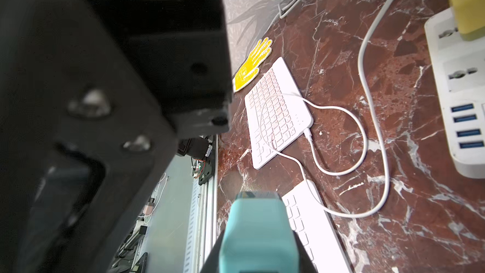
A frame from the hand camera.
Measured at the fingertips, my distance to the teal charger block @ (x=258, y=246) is 1.5 in.
